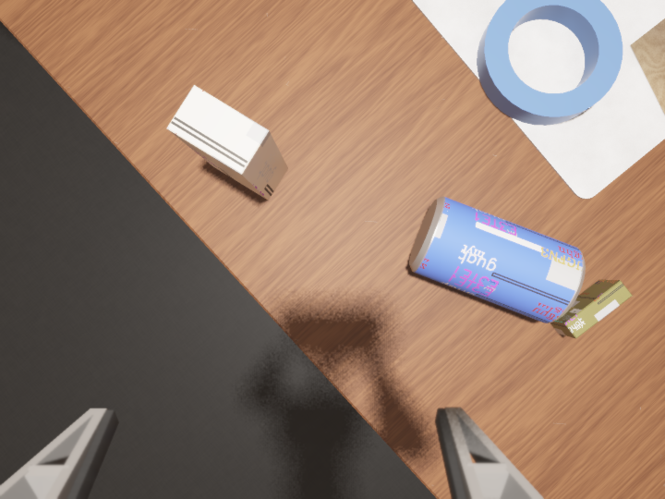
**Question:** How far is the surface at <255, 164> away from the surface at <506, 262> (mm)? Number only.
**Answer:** 197

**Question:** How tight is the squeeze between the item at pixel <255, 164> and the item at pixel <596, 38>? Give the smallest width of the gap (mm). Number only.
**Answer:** 187

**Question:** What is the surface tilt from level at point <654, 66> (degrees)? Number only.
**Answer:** 90

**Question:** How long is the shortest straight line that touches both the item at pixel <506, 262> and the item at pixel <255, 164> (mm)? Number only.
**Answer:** 128

